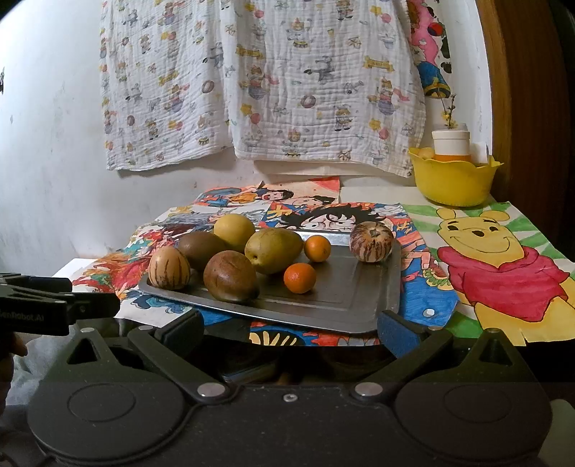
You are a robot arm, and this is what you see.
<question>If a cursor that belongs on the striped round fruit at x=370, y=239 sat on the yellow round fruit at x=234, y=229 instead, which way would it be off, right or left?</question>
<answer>Left</answer>
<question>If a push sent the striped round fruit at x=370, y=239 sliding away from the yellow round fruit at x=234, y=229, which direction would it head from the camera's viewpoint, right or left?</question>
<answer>Right</answer>
